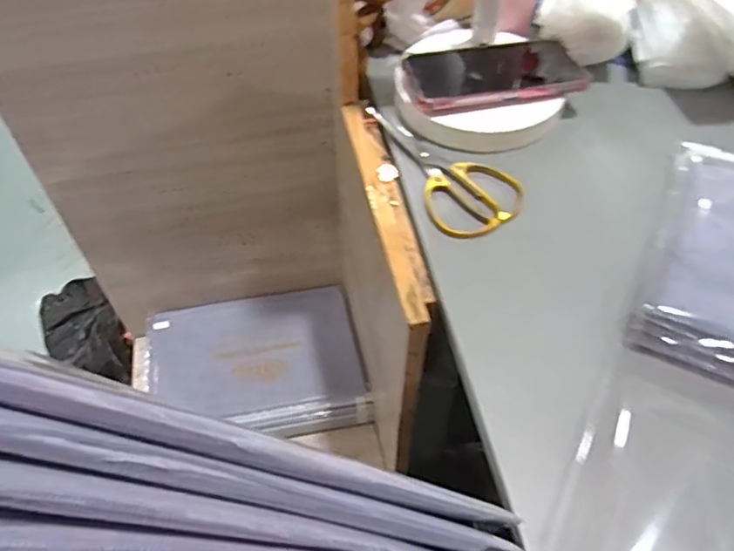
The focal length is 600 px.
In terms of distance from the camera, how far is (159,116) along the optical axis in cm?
63.1

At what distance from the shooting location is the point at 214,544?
0.170 meters

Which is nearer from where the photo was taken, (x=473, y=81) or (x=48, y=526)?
(x=48, y=526)

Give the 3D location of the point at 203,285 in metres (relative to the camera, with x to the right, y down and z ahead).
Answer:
(-0.234, 0.014, 0.866)

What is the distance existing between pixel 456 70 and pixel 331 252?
324 mm

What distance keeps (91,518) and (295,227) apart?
0.673 m

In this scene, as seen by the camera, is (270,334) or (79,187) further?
(270,334)

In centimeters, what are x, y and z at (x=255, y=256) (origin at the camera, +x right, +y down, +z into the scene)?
(-15.3, -2.6, 83.4)

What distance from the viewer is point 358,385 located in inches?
32.23

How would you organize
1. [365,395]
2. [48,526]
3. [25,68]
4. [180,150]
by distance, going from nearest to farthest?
[48,526] → [25,68] → [180,150] → [365,395]

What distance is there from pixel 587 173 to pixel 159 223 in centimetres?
50.5

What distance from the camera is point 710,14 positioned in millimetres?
555

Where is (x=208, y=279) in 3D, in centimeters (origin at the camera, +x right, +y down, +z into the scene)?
(-22.5, 0.6, 85.9)

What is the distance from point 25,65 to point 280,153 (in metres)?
0.265

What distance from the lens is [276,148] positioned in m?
0.699

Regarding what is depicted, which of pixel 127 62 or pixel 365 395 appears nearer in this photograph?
pixel 127 62

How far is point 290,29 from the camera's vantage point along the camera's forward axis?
1.915 ft

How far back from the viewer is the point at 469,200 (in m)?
0.533

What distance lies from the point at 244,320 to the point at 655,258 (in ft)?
1.919

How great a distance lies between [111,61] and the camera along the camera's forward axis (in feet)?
1.879

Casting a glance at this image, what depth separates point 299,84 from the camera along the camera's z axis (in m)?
0.636

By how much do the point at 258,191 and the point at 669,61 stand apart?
1.545ft

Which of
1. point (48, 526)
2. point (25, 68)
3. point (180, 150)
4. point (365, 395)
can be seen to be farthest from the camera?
point (365, 395)
